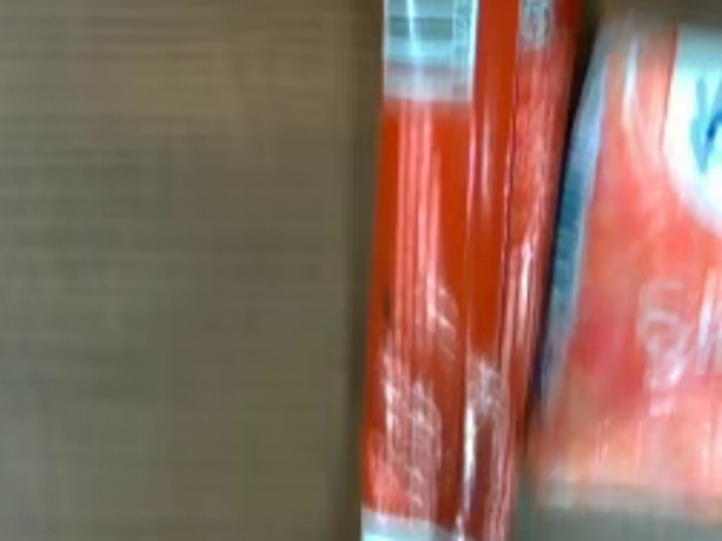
1. what is distance of the spot at <402, 216> to the camera
[A] 27.2 centimeters [B] 16.0 centimeters
[B]
2. Does the spot at <614, 52> fall at a range of less than 8.7 centimeters from the camera?
[A] Yes [B] No
[B]
3. From the camera, how far is the spot at <431, 107>?
[A] 15.2 centimeters [B] 23.1 centimeters [C] 10.1 centimeters [D] 34.9 centimeters
[A]
